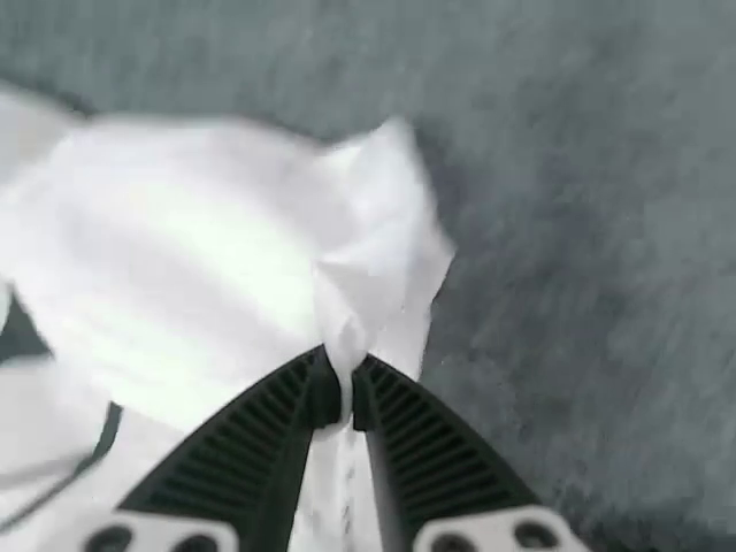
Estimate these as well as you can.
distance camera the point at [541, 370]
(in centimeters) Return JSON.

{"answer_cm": 19.8}

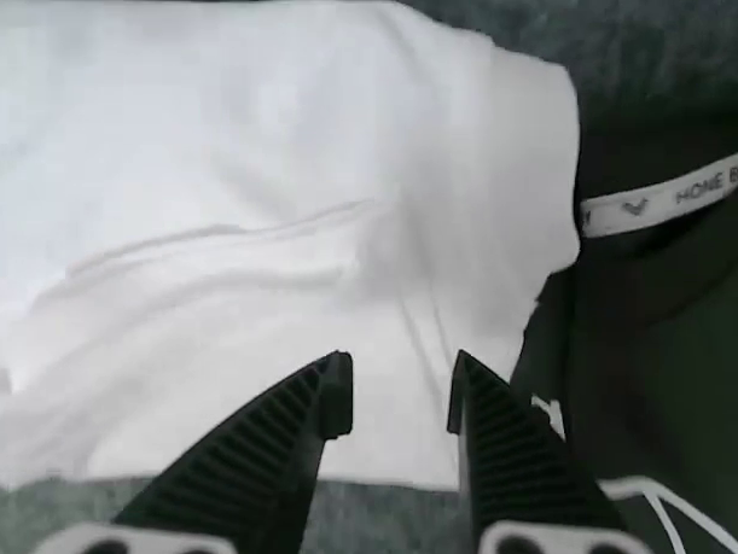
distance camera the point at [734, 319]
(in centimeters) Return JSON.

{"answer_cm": 14.1}

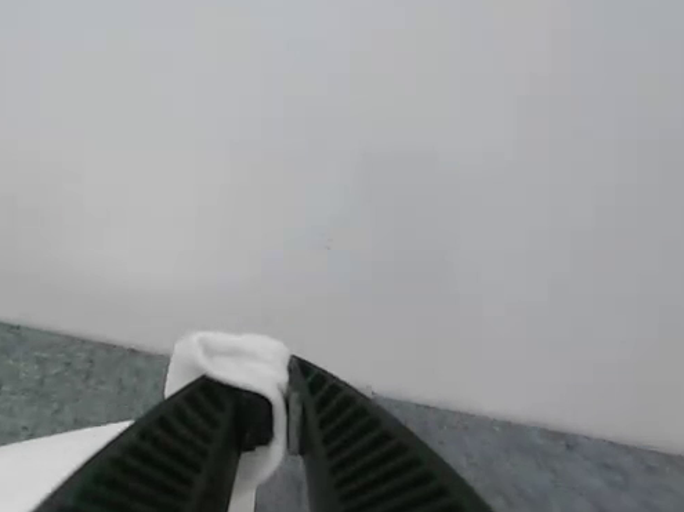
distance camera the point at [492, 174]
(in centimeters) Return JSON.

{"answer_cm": 42.6}

